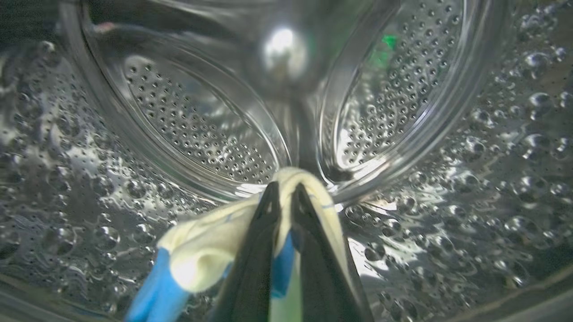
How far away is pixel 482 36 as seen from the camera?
259mm

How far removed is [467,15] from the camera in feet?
0.85

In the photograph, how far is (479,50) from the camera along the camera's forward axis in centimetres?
26.6

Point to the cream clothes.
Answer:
(210, 246)

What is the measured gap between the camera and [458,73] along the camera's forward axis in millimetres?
288
